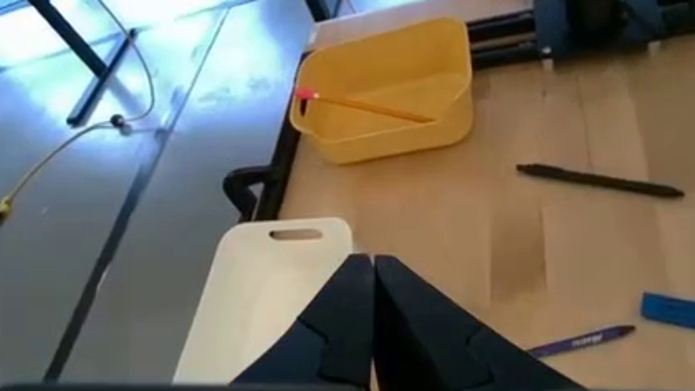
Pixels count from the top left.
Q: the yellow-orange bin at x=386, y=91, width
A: 21.9 cm or so.
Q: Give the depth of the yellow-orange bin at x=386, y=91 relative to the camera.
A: 68.8 cm from the camera.
